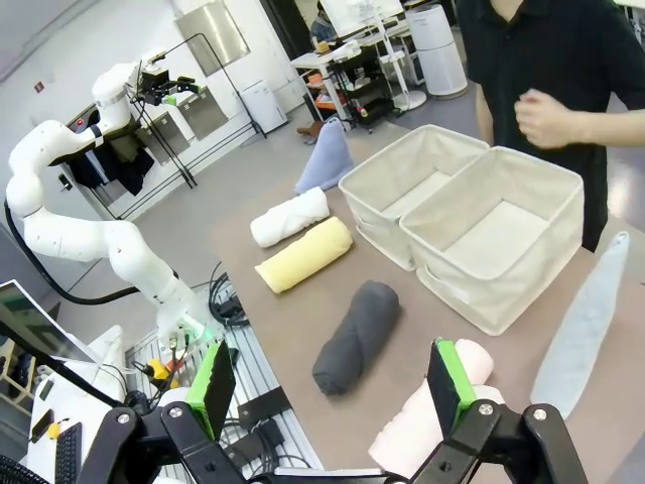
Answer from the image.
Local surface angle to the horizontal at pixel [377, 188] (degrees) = 85 degrees
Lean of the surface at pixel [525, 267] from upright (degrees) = 4 degrees
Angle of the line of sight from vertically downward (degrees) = 53 degrees
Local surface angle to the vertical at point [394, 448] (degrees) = 81 degrees
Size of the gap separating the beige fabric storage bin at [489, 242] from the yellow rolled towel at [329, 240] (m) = 0.18 meters
